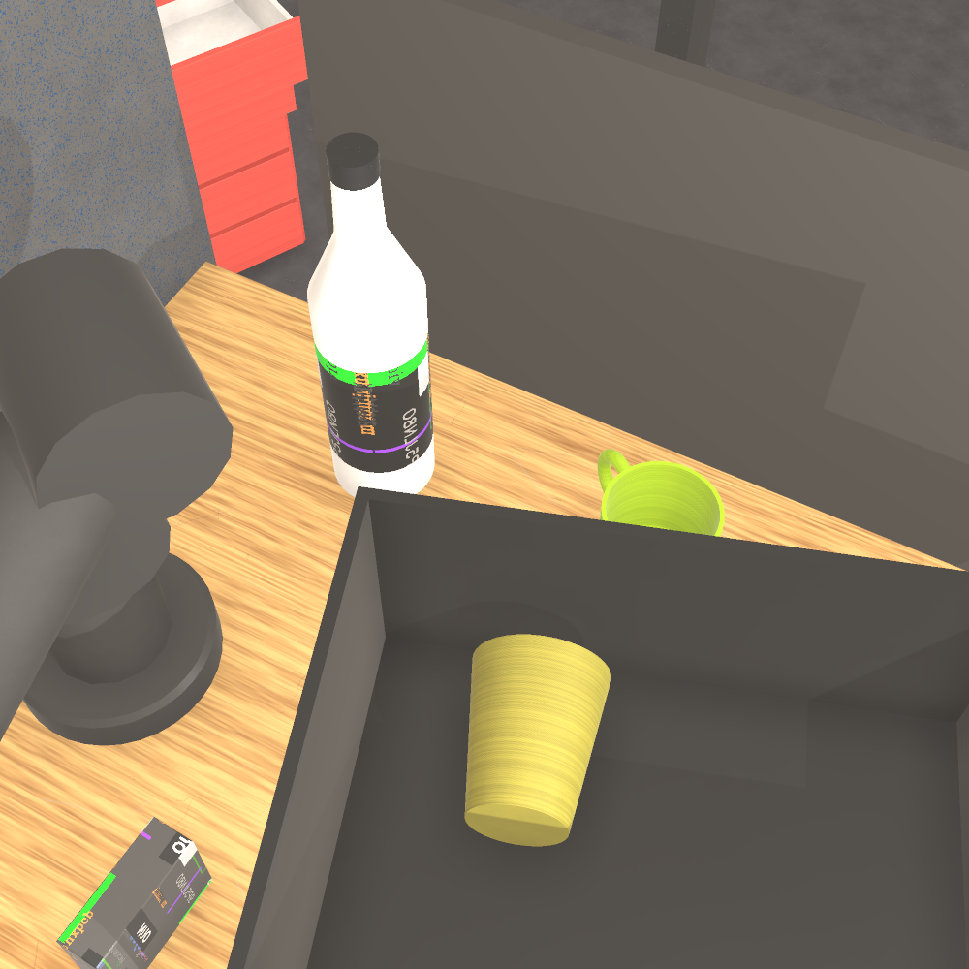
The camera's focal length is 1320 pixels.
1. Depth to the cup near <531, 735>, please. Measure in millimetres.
773 mm
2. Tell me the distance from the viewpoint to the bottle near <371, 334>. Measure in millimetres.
817 mm
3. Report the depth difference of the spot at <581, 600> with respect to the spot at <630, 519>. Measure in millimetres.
-125 mm
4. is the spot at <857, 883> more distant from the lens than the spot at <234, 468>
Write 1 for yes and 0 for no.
0
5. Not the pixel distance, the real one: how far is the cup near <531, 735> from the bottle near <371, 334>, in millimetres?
264 mm
